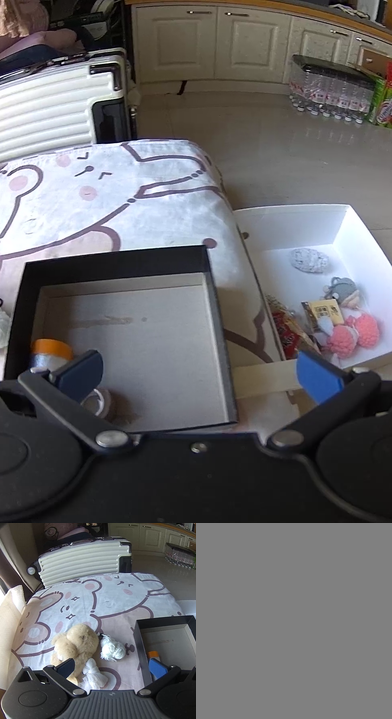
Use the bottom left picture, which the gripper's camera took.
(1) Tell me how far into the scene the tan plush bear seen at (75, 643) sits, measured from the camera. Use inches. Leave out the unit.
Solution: 9.8
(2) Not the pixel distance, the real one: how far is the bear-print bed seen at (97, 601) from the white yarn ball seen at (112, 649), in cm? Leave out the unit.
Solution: 23.4
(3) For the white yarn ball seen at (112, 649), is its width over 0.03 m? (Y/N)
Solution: Y.
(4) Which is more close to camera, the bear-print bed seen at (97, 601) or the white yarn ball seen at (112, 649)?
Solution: white yarn ball
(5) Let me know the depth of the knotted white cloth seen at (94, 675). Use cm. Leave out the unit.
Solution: 24.4
